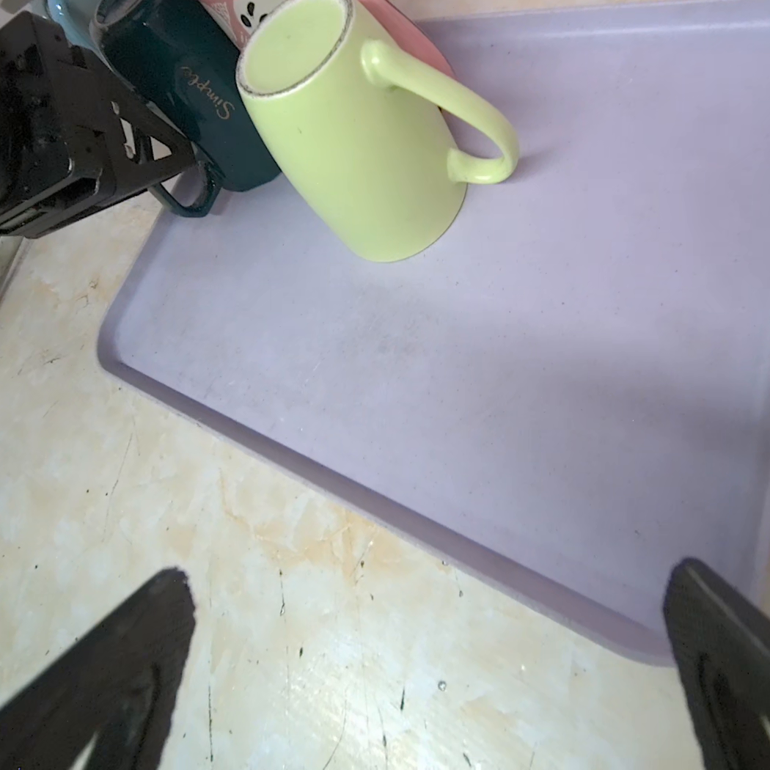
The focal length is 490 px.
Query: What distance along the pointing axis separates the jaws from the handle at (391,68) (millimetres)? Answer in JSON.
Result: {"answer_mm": 157}
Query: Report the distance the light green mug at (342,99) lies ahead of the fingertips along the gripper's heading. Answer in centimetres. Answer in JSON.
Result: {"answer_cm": 15.4}
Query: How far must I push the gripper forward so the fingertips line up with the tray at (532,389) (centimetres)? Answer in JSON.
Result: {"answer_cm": 11.9}
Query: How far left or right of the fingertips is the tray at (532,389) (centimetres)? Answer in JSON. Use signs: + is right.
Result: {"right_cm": 4.4}
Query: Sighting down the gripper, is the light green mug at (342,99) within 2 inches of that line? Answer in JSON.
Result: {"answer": false}
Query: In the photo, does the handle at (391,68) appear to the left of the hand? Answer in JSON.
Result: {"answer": true}
